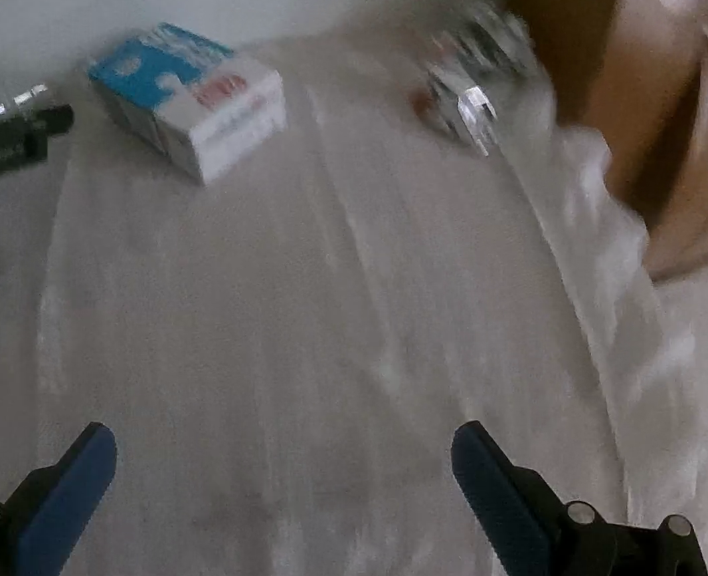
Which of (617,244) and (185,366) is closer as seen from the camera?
(185,366)

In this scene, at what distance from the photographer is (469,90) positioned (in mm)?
218

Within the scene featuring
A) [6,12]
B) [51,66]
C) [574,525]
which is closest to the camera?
[574,525]

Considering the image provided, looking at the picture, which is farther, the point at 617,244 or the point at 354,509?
the point at 617,244

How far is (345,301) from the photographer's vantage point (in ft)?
0.61

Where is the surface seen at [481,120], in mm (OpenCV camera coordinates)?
(81, -101, 227)

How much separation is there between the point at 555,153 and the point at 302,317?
0.20 metres

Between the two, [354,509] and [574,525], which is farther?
[354,509]

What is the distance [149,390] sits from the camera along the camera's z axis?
15.8 cm

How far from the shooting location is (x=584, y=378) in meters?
0.18

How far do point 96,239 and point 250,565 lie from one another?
176 mm

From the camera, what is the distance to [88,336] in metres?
0.16

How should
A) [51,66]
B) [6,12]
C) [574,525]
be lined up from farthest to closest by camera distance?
[51,66] > [6,12] > [574,525]

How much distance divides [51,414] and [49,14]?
9.90 inches

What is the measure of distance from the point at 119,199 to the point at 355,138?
0.455ft

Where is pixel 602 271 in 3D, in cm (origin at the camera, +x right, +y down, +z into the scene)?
(14.4, -1.1, 20.4)

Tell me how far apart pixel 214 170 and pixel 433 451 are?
174 millimetres

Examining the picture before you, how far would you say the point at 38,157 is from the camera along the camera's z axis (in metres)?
0.14

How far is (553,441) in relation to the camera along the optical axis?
0.552 ft

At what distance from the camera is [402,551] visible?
14.2 centimetres

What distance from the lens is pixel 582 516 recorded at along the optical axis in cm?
6.8

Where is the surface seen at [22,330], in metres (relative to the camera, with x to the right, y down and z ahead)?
(-0.168, 0.020, 0.158)

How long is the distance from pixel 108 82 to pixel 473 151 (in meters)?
0.22
